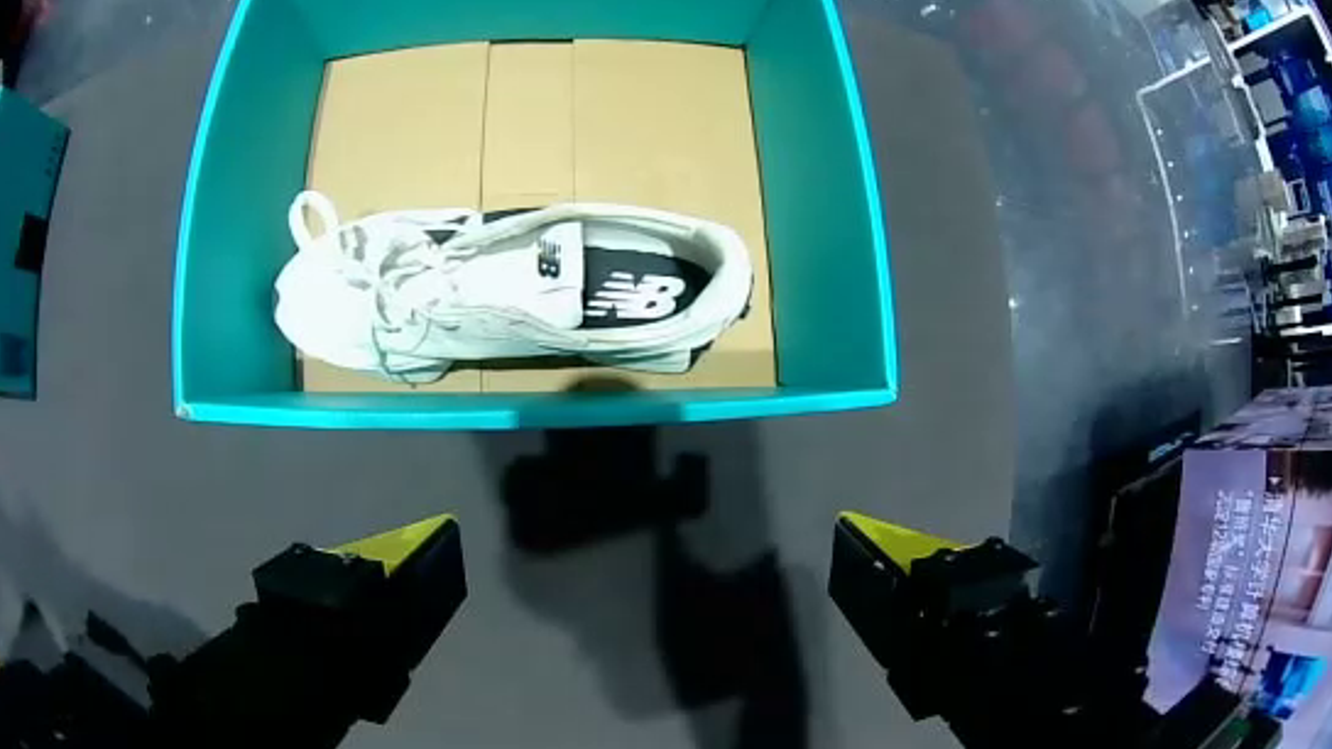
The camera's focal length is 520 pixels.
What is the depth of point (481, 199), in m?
0.344
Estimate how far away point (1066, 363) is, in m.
1.366
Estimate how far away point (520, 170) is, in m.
0.350
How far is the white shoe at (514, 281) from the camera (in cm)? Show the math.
Real size ≈ 7.3 cm
Edge pixels: (511, 360), (517, 211)
Apparent size = sqrt((517 - 511)^2 + (360 - 211)^2) = 149 px
Depth = focal length * real size / apparent size = 520 * 7.3 / 149 = 25.5 cm
